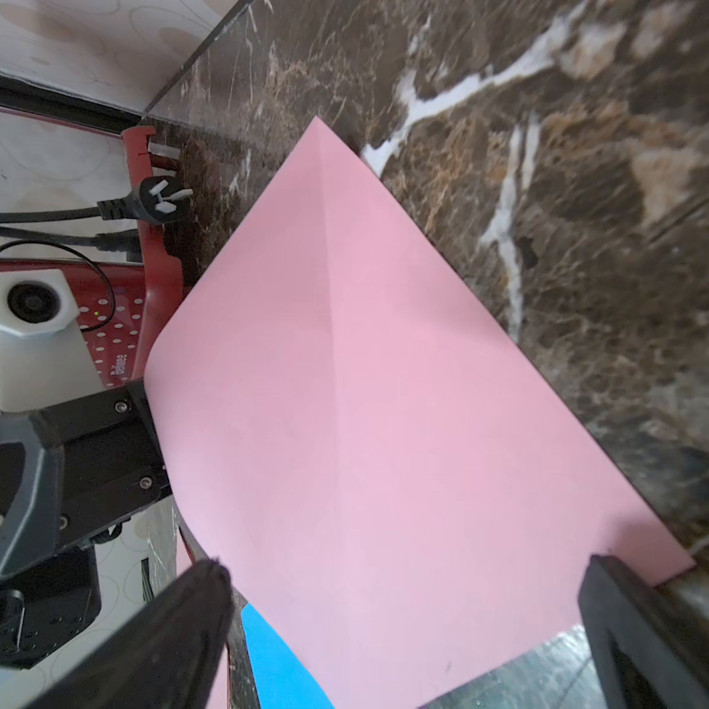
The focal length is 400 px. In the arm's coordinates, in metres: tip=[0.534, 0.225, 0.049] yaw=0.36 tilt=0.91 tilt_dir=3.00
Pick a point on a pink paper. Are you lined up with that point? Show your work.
Pink paper: at (402, 496)
Where the gripper would land if lowered vertically: (494, 530)
Offset right in the picture ≈ -0.038 m
Offset up in the picture ≈ -0.002 m
Picture right, in the arm's axes = (cos(yaw), sin(yaw)) = (cos(0.36), sin(0.36)) = (0.936, 0.352)
Picture up, in the arm's axes = (-sin(yaw), cos(yaw)) = (-0.352, 0.936)
Move = offset right · picture right + offset up · picture up = -0.038 · (0.936, 0.352) + (-0.002) · (-0.352, 0.936) = (-0.035, -0.015) m
Target = tip + move = (0.534, 0.225) + (-0.035, -0.015) = (0.499, 0.210) m
Length of the move = √((-0.035)² + (-0.015)²) = 0.038 m
Lined up (within 0.02 m)? 0.038 ≥ 0.02, so no
